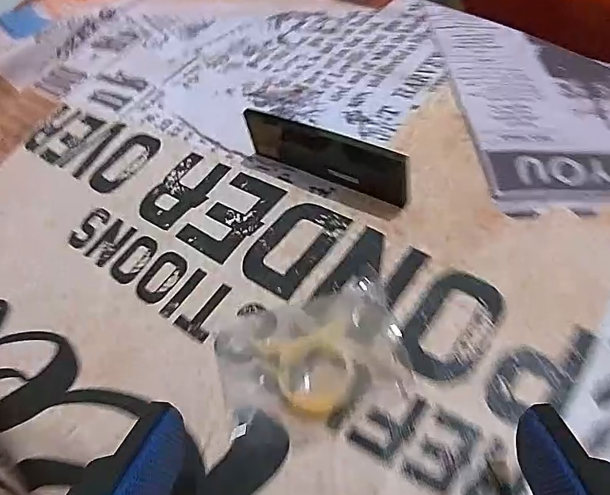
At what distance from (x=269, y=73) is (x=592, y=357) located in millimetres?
212

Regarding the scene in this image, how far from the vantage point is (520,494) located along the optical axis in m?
0.114

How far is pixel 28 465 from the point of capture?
14.8 cm

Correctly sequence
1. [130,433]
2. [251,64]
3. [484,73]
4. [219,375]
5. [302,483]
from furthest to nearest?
[251,64], [484,73], [219,375], [302,483], [130,433]

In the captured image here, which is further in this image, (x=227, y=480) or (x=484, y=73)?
(x=484, y=73)

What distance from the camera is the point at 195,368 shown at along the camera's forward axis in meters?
0.158

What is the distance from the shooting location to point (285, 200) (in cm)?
19.7

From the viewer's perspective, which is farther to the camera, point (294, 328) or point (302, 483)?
point (294, 328)

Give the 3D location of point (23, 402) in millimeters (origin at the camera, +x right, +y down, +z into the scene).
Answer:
(-113, 58, 163)

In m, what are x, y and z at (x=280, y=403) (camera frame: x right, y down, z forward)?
(-0.008, 0.048, 0.146)

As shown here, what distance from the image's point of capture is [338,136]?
0.181 meters

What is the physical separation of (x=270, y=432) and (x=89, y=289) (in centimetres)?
10.1

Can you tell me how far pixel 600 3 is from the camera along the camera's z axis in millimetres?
270

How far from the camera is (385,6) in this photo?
287 millimetres

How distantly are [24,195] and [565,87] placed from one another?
295 mm

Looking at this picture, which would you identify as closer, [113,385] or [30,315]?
[113,385]

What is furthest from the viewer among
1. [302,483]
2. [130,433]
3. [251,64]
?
[251,64]

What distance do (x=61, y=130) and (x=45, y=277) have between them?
0.399ft

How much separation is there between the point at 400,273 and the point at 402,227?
0.81 inches

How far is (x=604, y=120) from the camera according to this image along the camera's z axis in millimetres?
196

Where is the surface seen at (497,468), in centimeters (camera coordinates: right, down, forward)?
(5.4, 6.3, 12.0)

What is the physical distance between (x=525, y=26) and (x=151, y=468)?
1.216 feet

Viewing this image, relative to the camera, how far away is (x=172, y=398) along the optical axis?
0.502 ft
